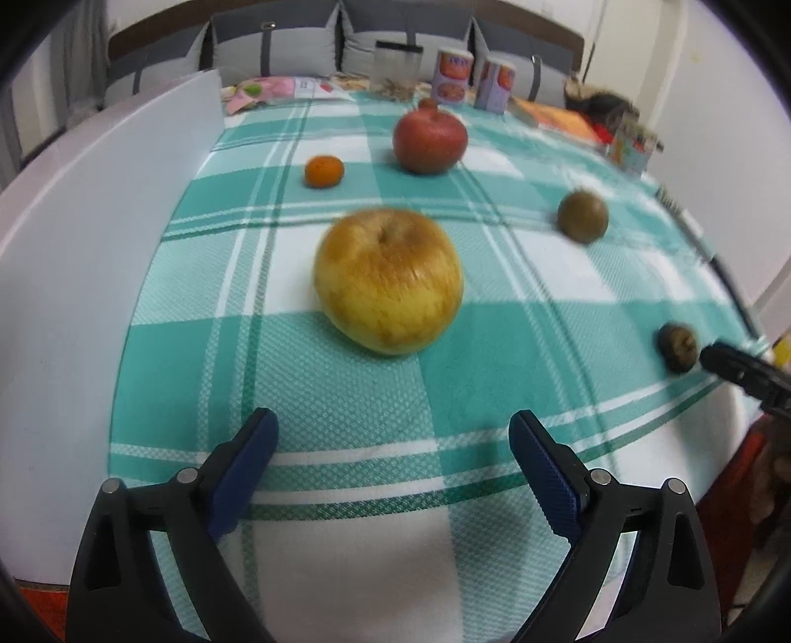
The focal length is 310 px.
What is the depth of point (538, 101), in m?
1.039
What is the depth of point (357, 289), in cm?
10.9
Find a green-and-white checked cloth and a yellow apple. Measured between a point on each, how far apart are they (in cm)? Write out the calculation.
Green-and-white checked cloth: at (495, 355), depth ≈ 14.9 cm
Yellow apple: at (390, 281), depth ≈ 10.8 cm
Offset across the image ≈ 6.1 cm
Depth offset = 14.9 - 10.8 = 4.1 cm
Total distance = √(offset across the image² + depth offset²) = √(6.1² + 4.1²) = 7.3 cm
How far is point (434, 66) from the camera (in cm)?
92.7
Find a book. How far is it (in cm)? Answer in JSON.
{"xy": [559, 118], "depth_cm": 48.8}
